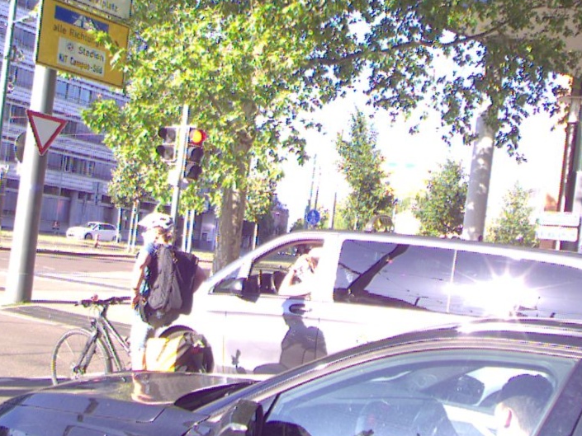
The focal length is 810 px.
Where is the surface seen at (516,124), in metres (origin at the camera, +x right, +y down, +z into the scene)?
(5.54, -2.19, 20.18)

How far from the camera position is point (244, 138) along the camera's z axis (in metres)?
17.6

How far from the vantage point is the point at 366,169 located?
3746cm

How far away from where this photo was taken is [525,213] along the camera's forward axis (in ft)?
177

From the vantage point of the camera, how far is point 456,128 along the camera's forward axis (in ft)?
61.0

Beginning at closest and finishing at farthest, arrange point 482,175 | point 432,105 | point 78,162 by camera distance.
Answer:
1. point 432,105
2. point 482,175
3. point 78,162

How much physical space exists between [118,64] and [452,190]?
30738 millimetres

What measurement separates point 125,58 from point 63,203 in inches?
2602

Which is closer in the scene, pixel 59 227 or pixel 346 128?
pixel 346 128

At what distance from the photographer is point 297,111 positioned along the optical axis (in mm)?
16145

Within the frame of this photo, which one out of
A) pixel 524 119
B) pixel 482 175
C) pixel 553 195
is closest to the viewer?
pixel 524 119

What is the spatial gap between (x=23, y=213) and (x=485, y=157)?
54168 mm

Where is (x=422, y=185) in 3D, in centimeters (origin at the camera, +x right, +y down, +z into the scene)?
(789, -188, 4907)

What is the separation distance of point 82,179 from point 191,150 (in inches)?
2728

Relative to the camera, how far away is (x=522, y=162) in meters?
20.0

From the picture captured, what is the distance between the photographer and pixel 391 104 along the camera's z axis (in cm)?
1860

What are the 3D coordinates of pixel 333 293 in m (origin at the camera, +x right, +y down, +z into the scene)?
(0.39, 0.66, 7.37)

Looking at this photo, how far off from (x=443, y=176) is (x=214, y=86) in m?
32.1

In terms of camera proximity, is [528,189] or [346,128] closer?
[346,128]

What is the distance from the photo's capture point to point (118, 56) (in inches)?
587

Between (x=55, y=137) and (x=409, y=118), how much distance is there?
24.9 ft

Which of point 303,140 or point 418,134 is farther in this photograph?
point 418,134

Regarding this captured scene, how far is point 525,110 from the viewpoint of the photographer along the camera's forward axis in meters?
22.7
